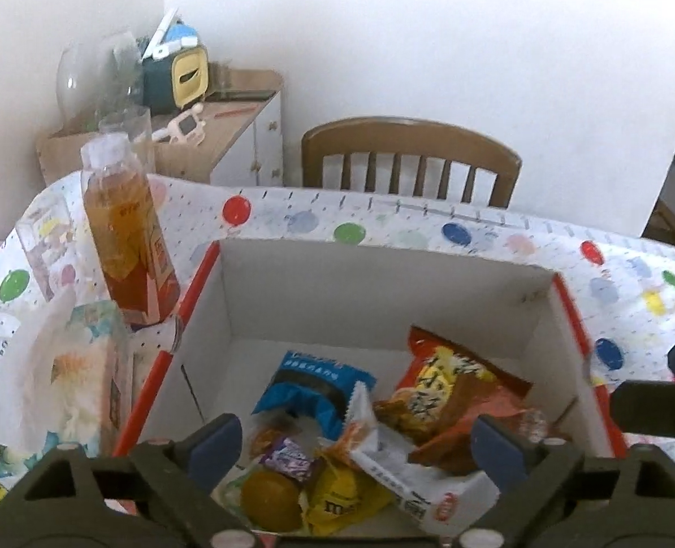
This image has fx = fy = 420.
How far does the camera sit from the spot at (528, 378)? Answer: 0.331 metres
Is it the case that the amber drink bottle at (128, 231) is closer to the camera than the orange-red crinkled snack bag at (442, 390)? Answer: No
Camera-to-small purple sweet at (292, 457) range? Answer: 0.259 metres
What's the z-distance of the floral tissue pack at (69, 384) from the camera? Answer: 0.232 metres
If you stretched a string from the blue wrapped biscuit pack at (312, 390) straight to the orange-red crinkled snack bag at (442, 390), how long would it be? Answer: 0.090 metres
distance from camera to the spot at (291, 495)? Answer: 0.237 metres
